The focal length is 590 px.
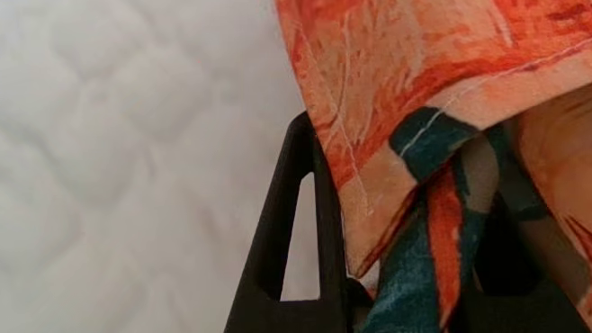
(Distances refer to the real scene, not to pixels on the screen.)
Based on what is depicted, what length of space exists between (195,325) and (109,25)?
0.222 meters

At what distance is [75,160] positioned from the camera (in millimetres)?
402

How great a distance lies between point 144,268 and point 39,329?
7.4 cm

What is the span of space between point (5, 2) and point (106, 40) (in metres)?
0.082

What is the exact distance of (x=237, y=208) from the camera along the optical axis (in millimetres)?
396

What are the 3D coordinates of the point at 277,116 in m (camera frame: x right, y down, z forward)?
(-0.013, -0.035, 0.418)

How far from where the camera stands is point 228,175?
1.324 ft

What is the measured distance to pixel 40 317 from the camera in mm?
380

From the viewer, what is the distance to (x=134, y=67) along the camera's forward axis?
0.421 m

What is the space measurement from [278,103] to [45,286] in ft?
0.645

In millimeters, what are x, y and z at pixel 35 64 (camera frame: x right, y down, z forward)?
(-184, -73, 420)

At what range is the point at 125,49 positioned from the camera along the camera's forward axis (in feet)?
1.391

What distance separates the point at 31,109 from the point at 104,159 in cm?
6.5

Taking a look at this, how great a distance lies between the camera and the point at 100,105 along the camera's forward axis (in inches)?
16.20

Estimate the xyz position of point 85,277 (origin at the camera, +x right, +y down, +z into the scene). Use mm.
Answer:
(-136, 72, 385)

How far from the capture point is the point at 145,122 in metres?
0.411

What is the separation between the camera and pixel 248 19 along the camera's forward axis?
0.433 metres
